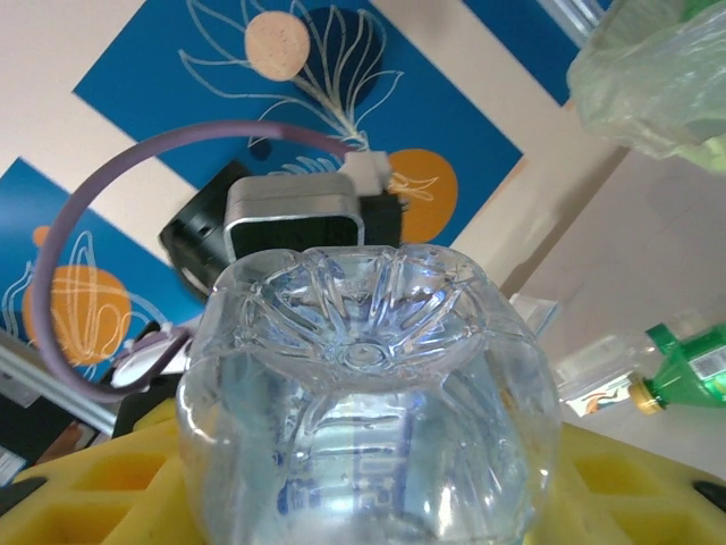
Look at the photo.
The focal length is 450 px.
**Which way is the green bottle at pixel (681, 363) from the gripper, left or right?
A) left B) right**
B) right

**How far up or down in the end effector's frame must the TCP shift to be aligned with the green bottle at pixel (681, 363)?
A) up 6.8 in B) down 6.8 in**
B) down 6.8 in

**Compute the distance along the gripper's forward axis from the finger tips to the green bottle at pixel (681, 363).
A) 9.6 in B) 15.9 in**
A) 9.6 in

